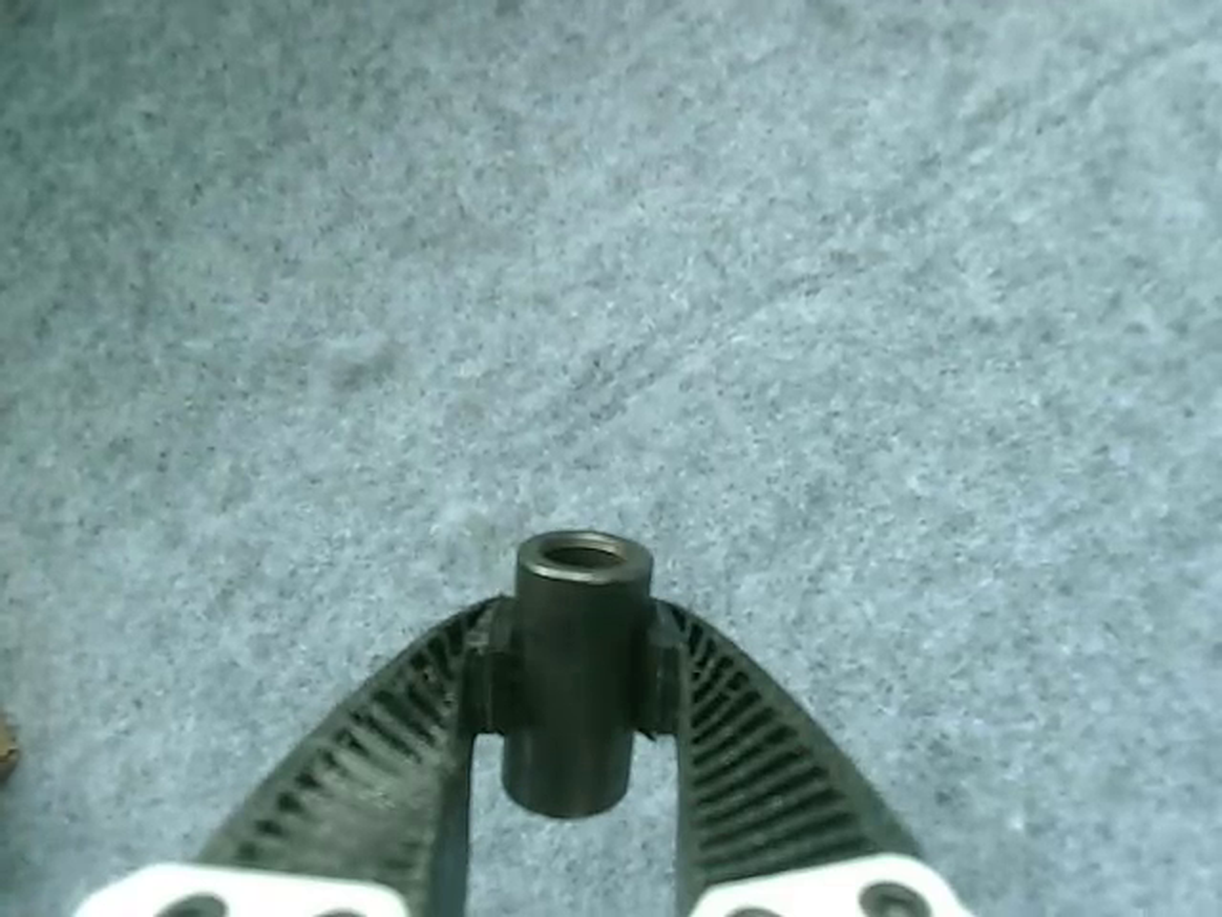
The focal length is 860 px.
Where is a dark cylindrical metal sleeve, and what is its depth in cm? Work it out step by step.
Position in the image: (583, 581)
Edges: (520, 671), (636, 678)
Apparent span = sqrt((636 - 520)**2 + (678 - 671)**2) = 116 px
Real span ~ 1.6 cm
Depth = focal length * real span / apparent span = 860 * 1.6 / 116 = 11.9 cm
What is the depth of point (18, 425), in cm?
21.2
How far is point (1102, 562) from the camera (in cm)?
14.9
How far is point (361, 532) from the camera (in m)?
0.18
